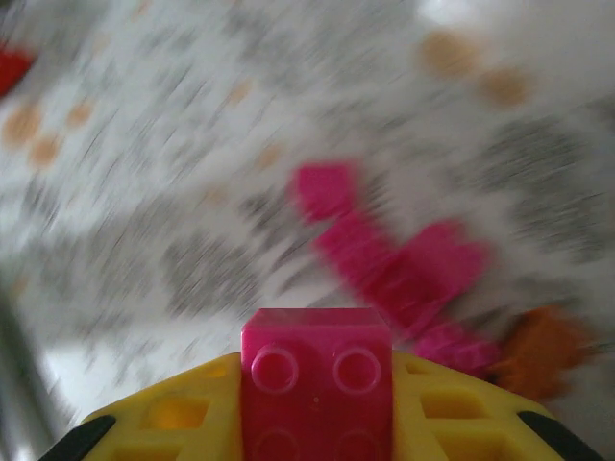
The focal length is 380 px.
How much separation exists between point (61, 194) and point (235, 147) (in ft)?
0.446

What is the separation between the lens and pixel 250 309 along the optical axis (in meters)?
0.212

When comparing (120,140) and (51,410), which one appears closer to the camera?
(51,410)

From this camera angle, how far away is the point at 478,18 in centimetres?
23.7

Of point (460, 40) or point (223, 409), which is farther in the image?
point (460, 40)

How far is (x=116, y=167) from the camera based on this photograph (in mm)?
264

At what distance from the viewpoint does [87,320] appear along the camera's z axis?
0.232m

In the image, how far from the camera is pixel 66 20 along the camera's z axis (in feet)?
1.072

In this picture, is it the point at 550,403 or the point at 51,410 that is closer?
the point at 550,403

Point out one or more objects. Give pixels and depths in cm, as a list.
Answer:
- pink brick (317,379): 7.2 cm

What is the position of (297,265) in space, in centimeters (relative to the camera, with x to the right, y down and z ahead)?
(-0.7, 2.0, 21.4)

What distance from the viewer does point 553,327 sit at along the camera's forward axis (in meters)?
0.150

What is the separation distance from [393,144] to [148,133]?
17.3 cm

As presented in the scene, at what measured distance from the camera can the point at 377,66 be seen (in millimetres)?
242

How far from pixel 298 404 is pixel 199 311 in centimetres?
15.9

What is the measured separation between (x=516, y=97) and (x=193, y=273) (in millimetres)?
217

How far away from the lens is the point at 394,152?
22.2 centimetres

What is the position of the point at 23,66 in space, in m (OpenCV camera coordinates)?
(-0.246, -0.141, 0.319)
